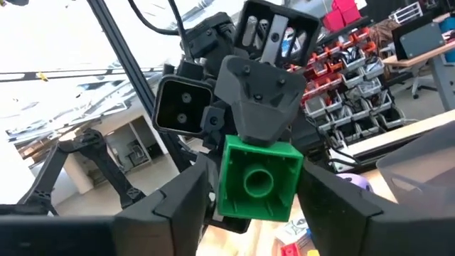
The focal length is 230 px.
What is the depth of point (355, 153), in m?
0.625
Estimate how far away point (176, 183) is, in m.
0.079
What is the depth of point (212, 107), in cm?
19.7
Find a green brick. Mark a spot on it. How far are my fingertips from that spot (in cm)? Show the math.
Where the fingertips would meet: pixel (251, 168), depth ≈ 10.9 cm
Green brick: pixel (259, 174), depth ≈ 10.6 cm
Forward = object depth - fingertip depth = 10.6 - 10.9 = -0.3 cm
Right of the fingertips ≈ 0.4 cm
Down from the fingertips ≈ 0.2 cm
Total distance = √(forward² + right² + down²) = √((-0.3)² + 0.4² + 0.2²) = 0.5 cm
